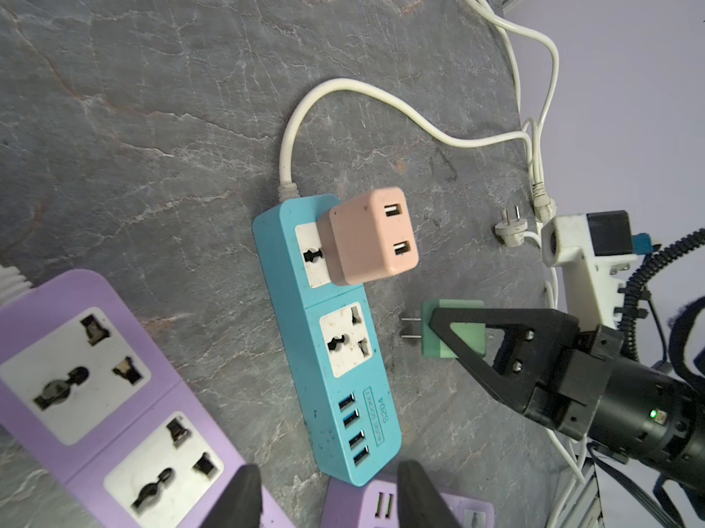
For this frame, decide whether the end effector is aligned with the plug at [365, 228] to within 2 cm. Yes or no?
no

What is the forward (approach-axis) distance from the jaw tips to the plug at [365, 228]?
Still 101 mm.

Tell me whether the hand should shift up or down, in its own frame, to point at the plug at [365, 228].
Move up.

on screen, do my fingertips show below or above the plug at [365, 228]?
In the camera image, the fingertips are below the plug at [365, 228].

